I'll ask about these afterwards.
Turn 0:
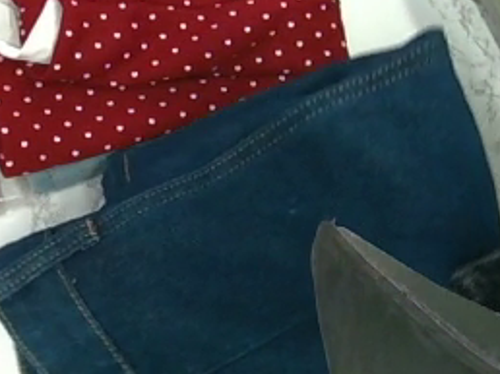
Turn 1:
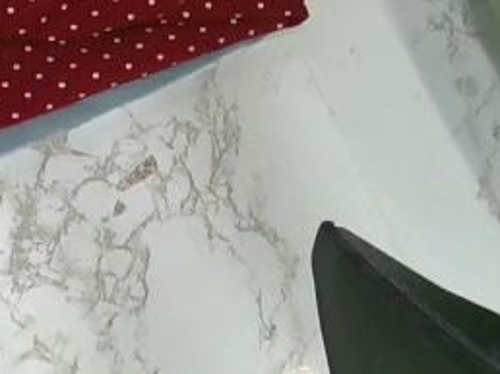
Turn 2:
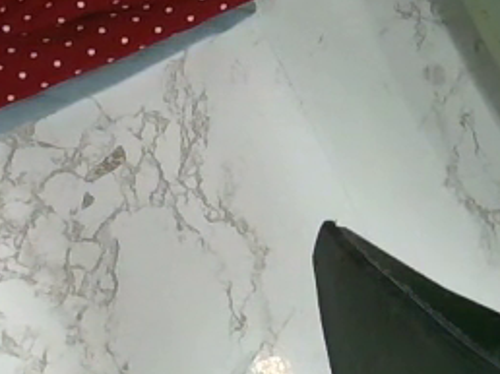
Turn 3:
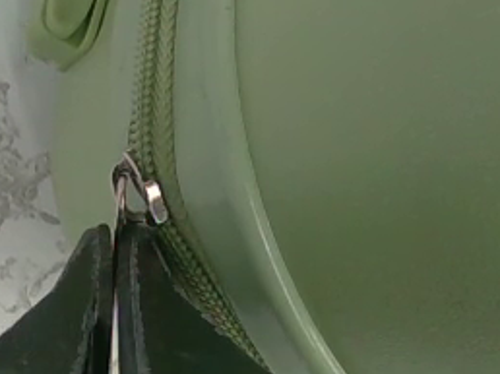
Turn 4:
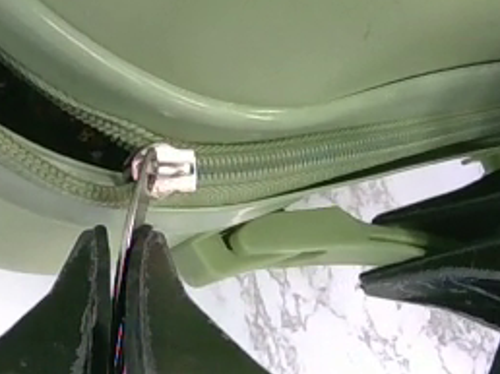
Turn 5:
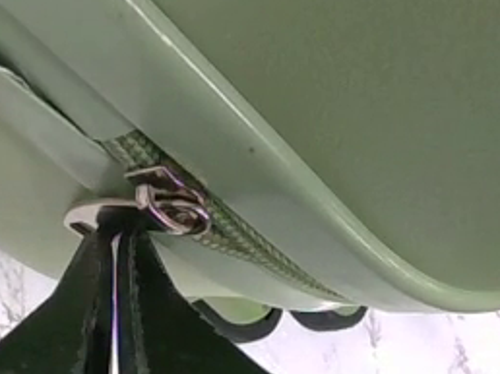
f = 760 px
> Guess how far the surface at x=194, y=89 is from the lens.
11 cm.
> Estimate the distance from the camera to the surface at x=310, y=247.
13 cm.
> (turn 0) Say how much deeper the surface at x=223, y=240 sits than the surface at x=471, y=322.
27 cm.
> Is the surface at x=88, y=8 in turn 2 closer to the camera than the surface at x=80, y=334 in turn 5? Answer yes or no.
No.
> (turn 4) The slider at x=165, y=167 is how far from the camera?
15 cm.
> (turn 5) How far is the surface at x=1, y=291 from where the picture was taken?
22 cm.
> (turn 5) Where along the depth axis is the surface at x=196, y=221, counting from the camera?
13 cm.
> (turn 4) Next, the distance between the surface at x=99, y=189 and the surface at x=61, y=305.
5 cm.
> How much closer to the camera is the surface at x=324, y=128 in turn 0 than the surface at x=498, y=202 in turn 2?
9 cm.
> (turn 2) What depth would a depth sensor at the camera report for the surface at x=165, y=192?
40 cm.
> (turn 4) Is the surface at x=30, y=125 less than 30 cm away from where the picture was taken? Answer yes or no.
Yes.
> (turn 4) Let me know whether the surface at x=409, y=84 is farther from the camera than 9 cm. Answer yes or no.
Yes.
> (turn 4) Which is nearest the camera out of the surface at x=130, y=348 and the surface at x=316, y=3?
The surface at x=130, y=348.
